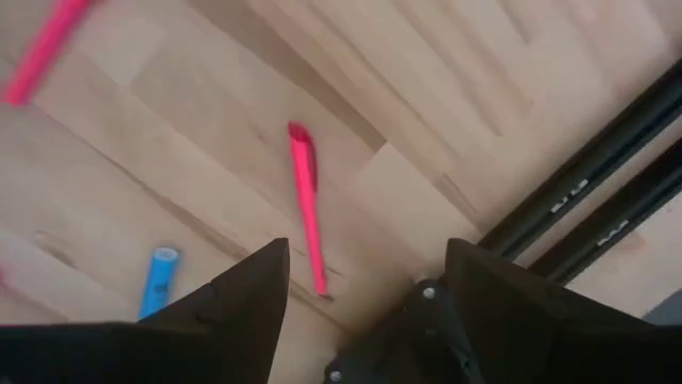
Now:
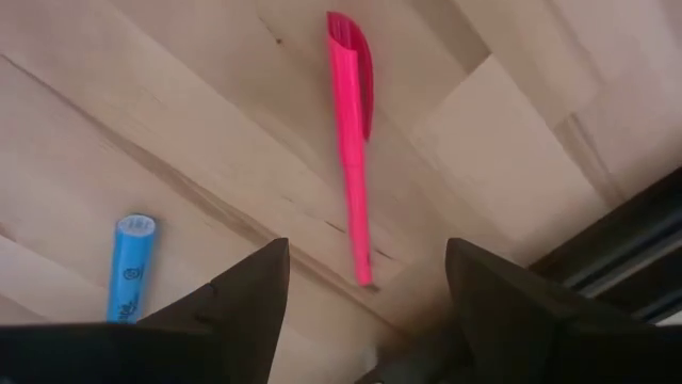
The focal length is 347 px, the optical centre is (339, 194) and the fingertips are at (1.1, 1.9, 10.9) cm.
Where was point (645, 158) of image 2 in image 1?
[496, 201]
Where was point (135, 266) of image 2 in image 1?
[162, 283]
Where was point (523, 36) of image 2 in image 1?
[404, 131]
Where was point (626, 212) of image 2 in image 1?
[492, 236]
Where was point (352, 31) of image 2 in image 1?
[303, 132]
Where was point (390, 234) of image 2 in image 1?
[338, 256]
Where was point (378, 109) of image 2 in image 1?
[322, 174]
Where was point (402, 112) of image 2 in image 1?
[337, 175]
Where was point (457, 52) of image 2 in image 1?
[367, 140]
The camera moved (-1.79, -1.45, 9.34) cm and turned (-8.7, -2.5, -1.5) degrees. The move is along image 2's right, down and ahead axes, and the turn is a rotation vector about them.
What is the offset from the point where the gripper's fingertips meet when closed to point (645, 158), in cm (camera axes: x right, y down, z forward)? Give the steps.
In image 1: (496, 201)
Lens distortion: small
With the camera's turn undone = (496, 201) rotated by (8.7, 2.5, 1.5) degrees = (516, 152)
Parallax in x = 516 - 645 = -129 px
Pixels from centre = 516 - 339 = 177 px
Depth = (focal length * move right - pixels from centre * move ahead) / parallax = (347 * (-1.79) - 177 * 9.34) / (-129) = (-621.13 - 1653.18) / (-129) = -2274.31 / (-129) = 17.6 cm
Right of the camera ≈ 15.7 cm
Down from the camera ≈ -1.9 cm
Offset = (right, down, depth) - fingertips = (15.7, -1.9, 17.6) - (1.1, 1.9, 10.9) = (14.6, -3.8, 6.7) cm
If I closed now, would that point be between the fingertips? no
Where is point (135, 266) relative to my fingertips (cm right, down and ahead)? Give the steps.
In image 1: (162, 283)
Lens distortion: small
With the camera's turn undone = (162, 283) rotated by (8.7, 2.5, 1.5) degrees = (183, 223)
Parallax in x = 183 - 135 = 48 px
Pixels from centre = 183 - 339 = -156 px
Depth = (focal length * move right - pixels from centre * move ahead) / parallax = (347 * (-1.79) - (-156) * 9.34) / 48 = (-621.13 - (-1457.04)) / 48 = 835.91 / 48 = 17.4 cm
Right of the camera = (x - centre x) * depth / focal length = (135 - 339) * 17.4 / 347 = -10.2 cm
Down from the camera = (y - centre y) * depth / focal length = (266 - 194) * 17.4 / 347 = 3.6 cm
Offset = (right, down, depth) - fingertips = (-10.2, 3.6, 17.4) - (1.1, 1.9, 10.9) = (-11.3, 1.7, 6.5) cm
If I closed now, would that point be between the fingertips? no
